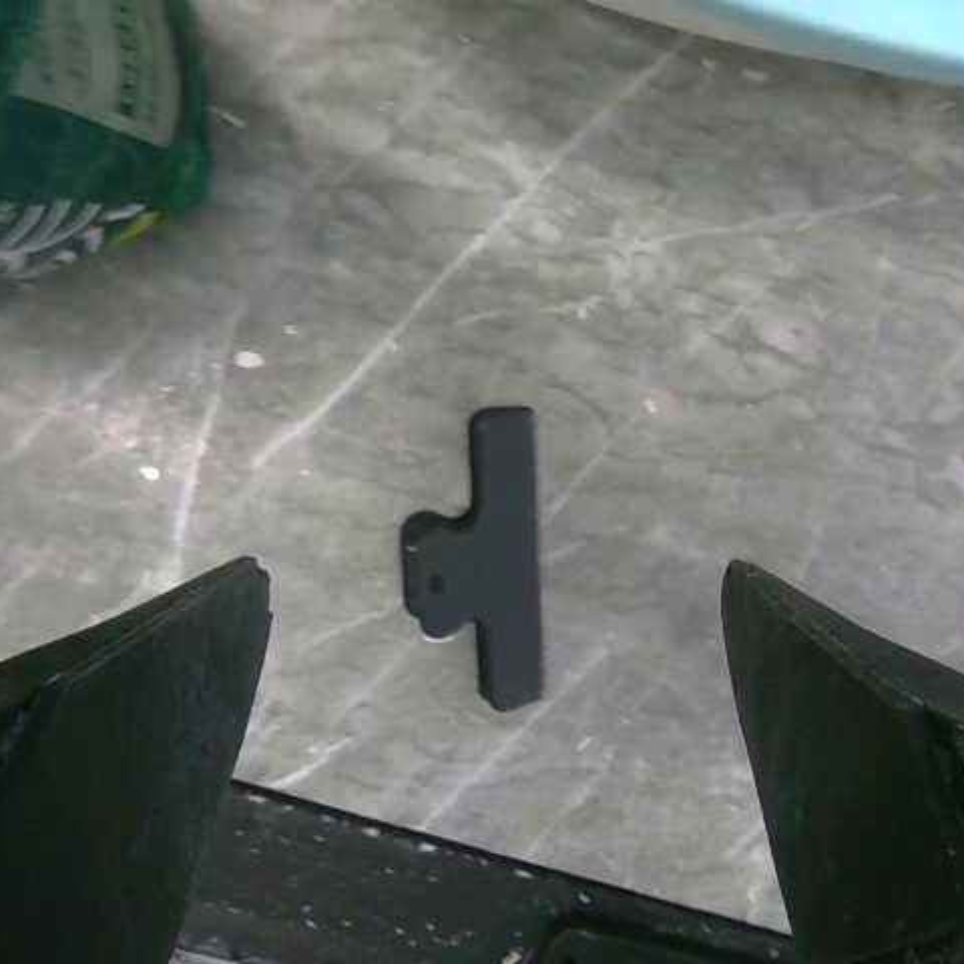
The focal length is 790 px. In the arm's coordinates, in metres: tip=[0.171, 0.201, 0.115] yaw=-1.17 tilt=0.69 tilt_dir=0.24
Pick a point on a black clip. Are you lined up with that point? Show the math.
Black clip: pixel (472, 571)
Going straight down, the gripper lands at: (466, 471)
Offset right in the image: about 0.001 m
Offset up in the image: about -0.030 m
Image right, in the arm's axes = (cos(yaw), sin(yaw)) = (cos(-1.17), sin(-1.17)) = (0.390, -0.921)
Image up, in the arm's axes = (-sin(yaw), cos(yaw)) = (0.921, 0.390)
Move = offset right * image right + offset up * image up = 0.001 * (0.390, -0.921) + (-0.030) * (0.921, 0.390) = (-0.027, -0.013) m
Goal = tip + move = (0.171, 0.201) + (-0.027, -0.013) = (0.144, 0.188) m
Length of the move = sqrt((-0.027)^2 + (-0.013)^2) = 0.030 m
Lined up (within 0.02 m)? 0.030 >= 0.02, so no
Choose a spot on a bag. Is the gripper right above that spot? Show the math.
Bag: pixel (35, 129)
Going straight down, the gripper lands at: (466, 471)
Offset right in the image: about -0.081 m
Offset up in the image: about 0.081 m
Image right, in the arm's axes = (cos(yaw), sin(yaw)) = (cos(-1.17), sin(-1.17)) = (0.390, -0.921)
Image up, in the arm's axes = (-sin(yaw), cos(yaw)) = (0.921, 0.390)
Move = offset right * image right + offset up * image up = -0.081 * (0.390, -0.921) + 0.081 * (0.921, 0.390) = (0.043, 0.106) m
Goal = tip + move = (0.171, 0.201) + (0.043, 0.106) = (0.214, 0.307) m
Length of the move = sqrt(0.043^2 + 0.106^2) = 0.114 m
Lined up (within 0.02 m)? 0.114 >= 0.02, so no
